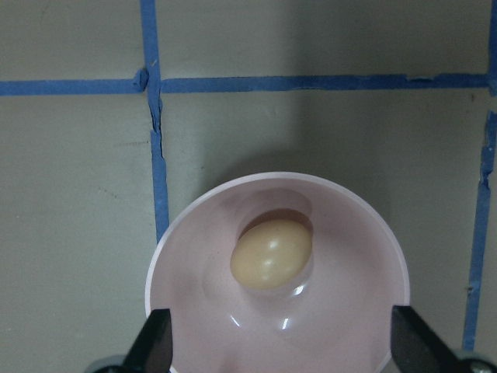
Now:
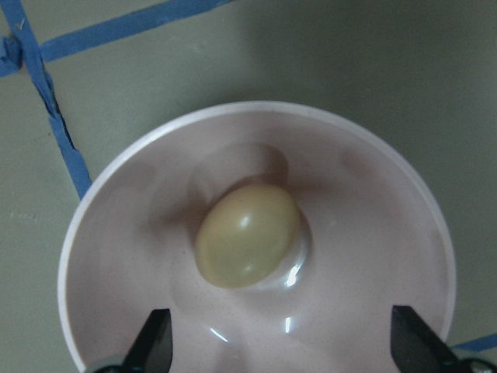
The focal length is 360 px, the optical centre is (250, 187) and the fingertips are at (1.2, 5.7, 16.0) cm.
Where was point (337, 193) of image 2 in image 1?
[341, 241]
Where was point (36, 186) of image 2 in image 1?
[125, 176]
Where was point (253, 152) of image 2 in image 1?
[290, 196]
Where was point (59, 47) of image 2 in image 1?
[175, 85]
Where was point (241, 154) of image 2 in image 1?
[283, 196]
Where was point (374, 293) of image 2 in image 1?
[348, 318]
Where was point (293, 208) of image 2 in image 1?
[309, 244]
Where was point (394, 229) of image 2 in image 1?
[374, 277]
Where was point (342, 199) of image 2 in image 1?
[344, 246]
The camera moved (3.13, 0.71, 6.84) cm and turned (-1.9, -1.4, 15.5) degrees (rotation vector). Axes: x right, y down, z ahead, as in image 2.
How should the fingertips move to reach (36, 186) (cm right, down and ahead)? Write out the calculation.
Match in image 1: (125, 176)
Lens distortion: small
Without the rotation = (125, 176) rotated by (1.9, 1.4, -15.5) degrees = (135, 197)
Disparity in x = 135 - 36 = 99 px
Pixels from centre = 135 - 250 = -115 px
Depth = (focal length · move right - pixels from centre · move ahead) / disparity = (360 · 3.13 - (-115) · 6.84) / 99 = (1126.8 - (-786.6)) / 99 = 1913.4 / 99 = 19.3 cm
Right of the camera = (x - centre x) · depth / focal length = (36 - 250) · 19.3 / 360 = -11.5 cm
Down from the camera = (y - centre y) · depth / focal length = (186 - 187) · 19.3 / 360 = -0.1 cm
Offset = (right, down, depth) - fingertips = (-11.5, -0.1, 19.3) - (1.2, 5.7, 16.0) = (-12.7, -5.8, 3.3) cm
Would closing now pinch that exact spot? no
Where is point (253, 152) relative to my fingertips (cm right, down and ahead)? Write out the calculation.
Match in image 1: (290, 196)
Lens distortion: small
Without the rotation = (290, 196) rotated by (1.9, 1.4, -15.5) degrees = (298, 172)
Disparity in x = 298 - 253 = 45 px
Pixels from centre = 298 - 250 = 48 px
Depth = (focal length · move right - pixels from centre · move ahead) / disparity = (360 · 3.13 - 48 · 6.84) / 45 = (1126.8 - 328.32) / 45 = 798.48 / 45 = 17.7 cm
Right of the camera = (x - centre x) · depth / focal length = (253 - 250) · 17.7 / 360 = 0.1 cm
Down from the camera = (y - centre y) · depth / focal length = (152 - 187) · 17.7 / 360 = -1.7 cm
Offset = (right, down, depth) - fingertips = (0.1, -1.7, 17.7) - (1.2, 5.7, 16.0) = (-1.1, -7.4, 1.7) cm
Would closing now pinch that exact spot? no
